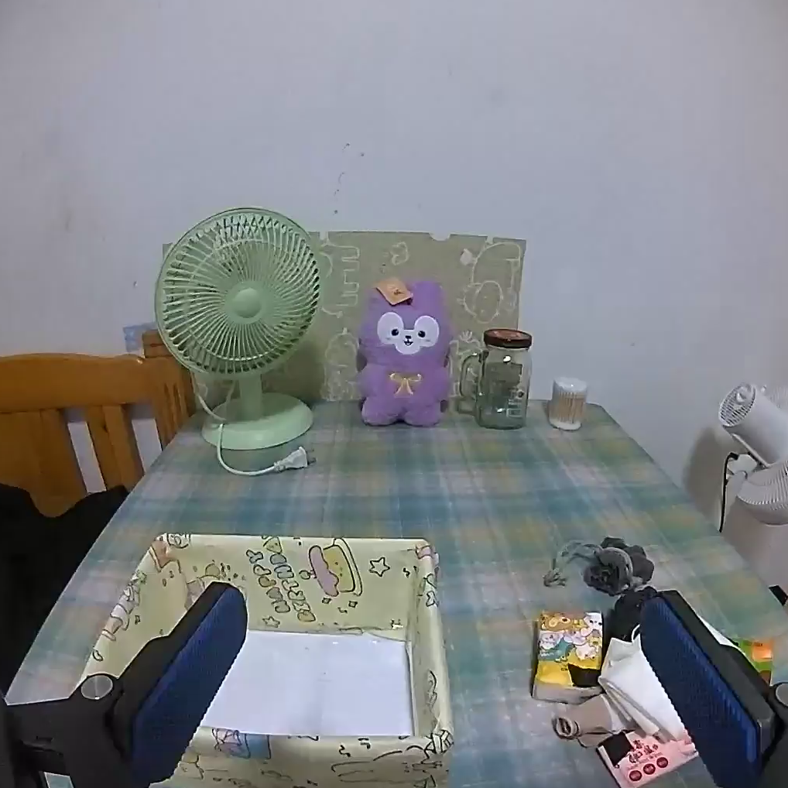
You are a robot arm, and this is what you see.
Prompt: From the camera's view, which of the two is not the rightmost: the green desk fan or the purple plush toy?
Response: the green desk fan

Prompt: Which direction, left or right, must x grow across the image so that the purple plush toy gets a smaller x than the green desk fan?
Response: left

